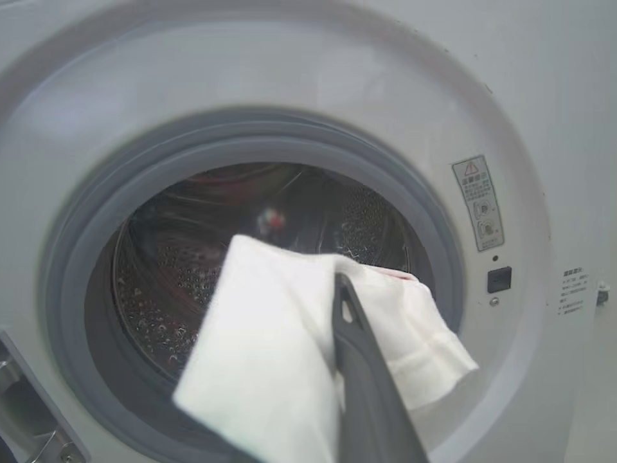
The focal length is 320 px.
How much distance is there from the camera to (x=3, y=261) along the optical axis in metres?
0.211

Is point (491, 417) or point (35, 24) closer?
point (35, 24)

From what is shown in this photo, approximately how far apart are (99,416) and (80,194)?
0.194 meters

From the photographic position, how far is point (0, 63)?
174mm

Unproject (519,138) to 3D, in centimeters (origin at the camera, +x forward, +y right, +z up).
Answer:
(21.8, 15.1, 6.7)

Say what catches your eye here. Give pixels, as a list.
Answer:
- white cloth (270, 360)

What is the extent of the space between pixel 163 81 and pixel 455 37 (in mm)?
180

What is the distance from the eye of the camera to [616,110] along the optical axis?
21.9 centimetres

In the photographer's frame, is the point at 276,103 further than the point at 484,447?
No

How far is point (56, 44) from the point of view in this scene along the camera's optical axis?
0.576ft

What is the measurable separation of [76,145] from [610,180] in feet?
1.261

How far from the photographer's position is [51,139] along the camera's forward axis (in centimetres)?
19.1

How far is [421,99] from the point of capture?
0.213m

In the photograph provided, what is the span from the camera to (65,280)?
22.0 centimetres

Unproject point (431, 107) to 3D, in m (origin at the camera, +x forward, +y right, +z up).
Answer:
(0.215, 0.085, 0.085)

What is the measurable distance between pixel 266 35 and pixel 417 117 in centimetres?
11.0

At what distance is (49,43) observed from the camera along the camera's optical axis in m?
0.175

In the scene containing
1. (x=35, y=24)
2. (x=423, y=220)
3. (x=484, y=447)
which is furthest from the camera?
(x=484, y=447)
